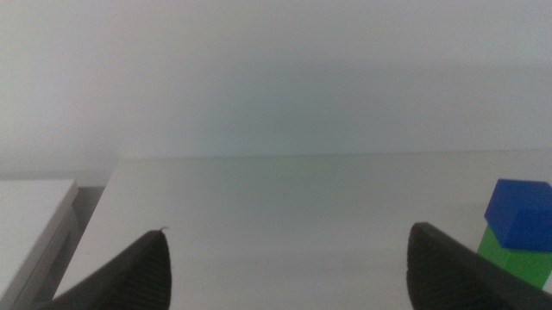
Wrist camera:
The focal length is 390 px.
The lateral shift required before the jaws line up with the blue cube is 22.1 centimetres to the right.
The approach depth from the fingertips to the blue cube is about 22.0 centimetres.
